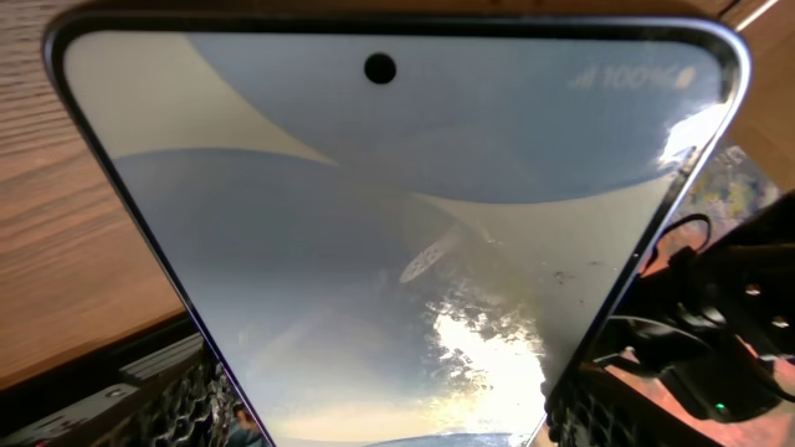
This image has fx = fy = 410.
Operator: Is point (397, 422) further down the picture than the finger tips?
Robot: yes
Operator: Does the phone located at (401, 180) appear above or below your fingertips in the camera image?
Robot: above
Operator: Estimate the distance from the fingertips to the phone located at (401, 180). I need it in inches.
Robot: 2.1 in
